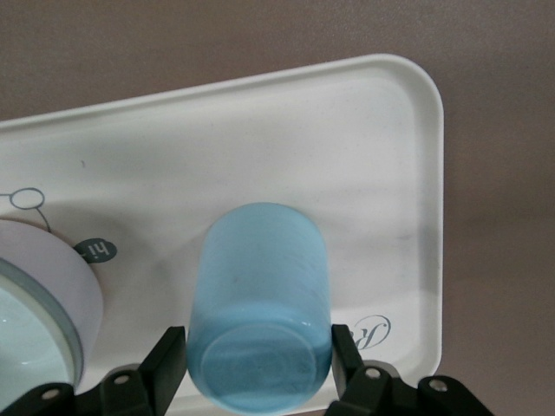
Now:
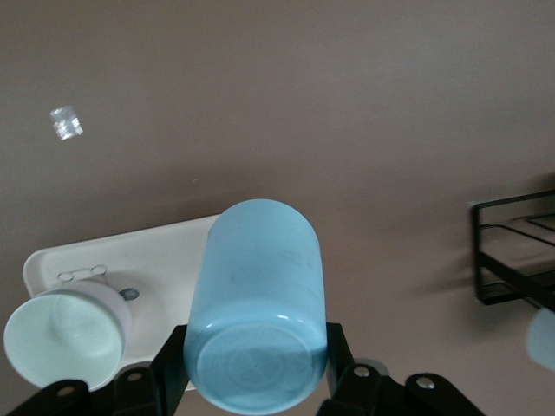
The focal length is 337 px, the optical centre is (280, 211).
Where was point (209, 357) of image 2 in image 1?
moved
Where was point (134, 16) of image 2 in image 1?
out of view
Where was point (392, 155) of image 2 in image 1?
out of view
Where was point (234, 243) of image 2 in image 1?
moved
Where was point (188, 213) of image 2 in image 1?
[224, 72]
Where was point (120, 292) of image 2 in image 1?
[78, 247]
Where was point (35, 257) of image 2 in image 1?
out of view
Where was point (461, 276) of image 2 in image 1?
out of view
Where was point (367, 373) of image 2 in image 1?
on the gripper
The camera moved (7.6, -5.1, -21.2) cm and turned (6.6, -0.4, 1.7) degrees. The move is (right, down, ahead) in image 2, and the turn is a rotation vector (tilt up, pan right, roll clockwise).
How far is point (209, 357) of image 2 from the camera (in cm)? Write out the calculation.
Same point in image 1: it moved, so can't triangulate
Estimated depth ≈ 12.8 cm
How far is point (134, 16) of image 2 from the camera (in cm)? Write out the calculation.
Same point in image 1: out of view, so can't triangulate
Estimated depth ≈ 33.2 cm
